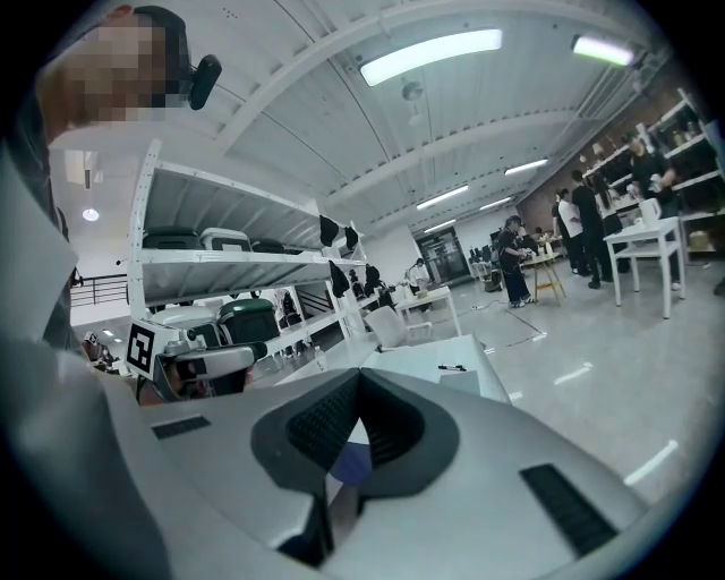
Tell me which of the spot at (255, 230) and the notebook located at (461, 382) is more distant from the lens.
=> spot at (255, 230)
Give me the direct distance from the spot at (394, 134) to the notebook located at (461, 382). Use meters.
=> 2.67
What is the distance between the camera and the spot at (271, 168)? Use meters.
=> 1.73
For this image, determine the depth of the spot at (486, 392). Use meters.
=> 0.45
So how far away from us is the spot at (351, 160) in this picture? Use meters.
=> 2.12
